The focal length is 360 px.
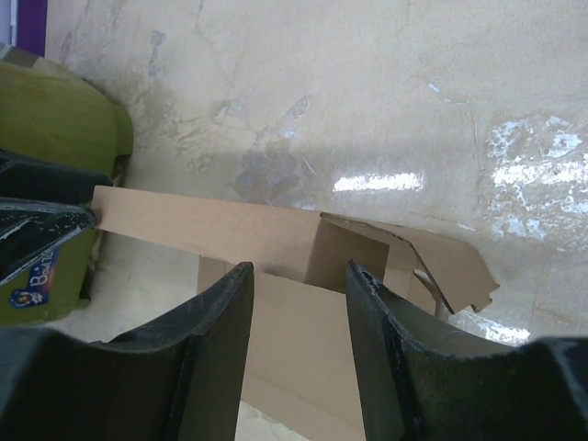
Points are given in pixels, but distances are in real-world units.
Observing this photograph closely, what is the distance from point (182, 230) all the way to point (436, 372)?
16.6 cm

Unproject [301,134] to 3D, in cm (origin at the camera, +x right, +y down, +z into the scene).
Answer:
(0.0, -7.9, 31.3)

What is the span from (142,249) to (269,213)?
354 millimetres

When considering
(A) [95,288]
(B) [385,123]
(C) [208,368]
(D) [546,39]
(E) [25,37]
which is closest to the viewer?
(C) [208,368]

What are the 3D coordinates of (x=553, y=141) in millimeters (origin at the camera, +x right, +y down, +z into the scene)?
(148, -50, 210)

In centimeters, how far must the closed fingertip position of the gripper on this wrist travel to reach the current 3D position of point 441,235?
13.4

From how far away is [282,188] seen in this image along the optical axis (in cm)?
32.7

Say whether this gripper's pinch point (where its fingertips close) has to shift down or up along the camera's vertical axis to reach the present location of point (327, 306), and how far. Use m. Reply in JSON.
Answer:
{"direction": "down", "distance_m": 0.049}

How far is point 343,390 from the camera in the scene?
0.293 meters

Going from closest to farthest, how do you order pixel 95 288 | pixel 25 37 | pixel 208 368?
1. pixel 208 368
2. pixel 95 288
3. pixel 25 37

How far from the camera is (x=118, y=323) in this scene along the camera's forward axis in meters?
0.494

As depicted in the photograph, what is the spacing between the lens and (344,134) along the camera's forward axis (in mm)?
289

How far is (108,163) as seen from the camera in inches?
17.61

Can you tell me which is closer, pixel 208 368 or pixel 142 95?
pixel 208 368

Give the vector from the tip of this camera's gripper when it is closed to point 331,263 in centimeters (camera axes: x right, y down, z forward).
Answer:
(1.4, -0.2, 0.1)

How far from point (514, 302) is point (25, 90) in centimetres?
47.2

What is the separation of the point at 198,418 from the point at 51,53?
756 millimetres

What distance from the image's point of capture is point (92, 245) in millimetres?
504

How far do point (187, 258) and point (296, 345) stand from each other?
0.543ft

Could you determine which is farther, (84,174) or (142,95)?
(142,95)

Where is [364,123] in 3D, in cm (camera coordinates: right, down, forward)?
(4.9, -7.9, 28.0)

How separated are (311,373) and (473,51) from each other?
0.273 meters

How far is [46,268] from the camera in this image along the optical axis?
45.2cm

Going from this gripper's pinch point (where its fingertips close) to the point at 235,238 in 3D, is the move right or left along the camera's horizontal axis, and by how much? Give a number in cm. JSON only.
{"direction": "left", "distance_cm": 2.9}

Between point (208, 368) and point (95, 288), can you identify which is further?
point (95, 288)

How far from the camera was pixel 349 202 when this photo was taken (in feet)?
0.944

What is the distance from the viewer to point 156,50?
43.6cm
